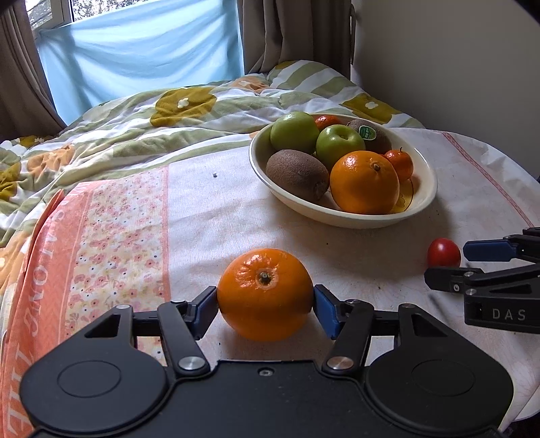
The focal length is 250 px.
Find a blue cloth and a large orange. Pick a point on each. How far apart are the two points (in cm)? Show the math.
Blue cloth: pixel (152, 44), depth ~ 97.7 cm
Large orange: pixel (265, 291), depth ~ 12.6 cm
Difference in the image plane ~ 122.8 cm
Depth difference = 97.7 - 12.6 = 85.1 cm
Total distance = sqrt(difference in the image plane**2 + depth difference**2) = sqrt(122.8**2 + 85.1**2) = 149.4 cm
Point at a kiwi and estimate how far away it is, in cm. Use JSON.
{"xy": [295, 170], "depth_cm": 20.7}
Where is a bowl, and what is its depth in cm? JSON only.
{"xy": [325, 212], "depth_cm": 18.1}
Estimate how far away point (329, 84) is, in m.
0.900
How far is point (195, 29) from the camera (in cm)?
99.5
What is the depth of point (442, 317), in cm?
15.4
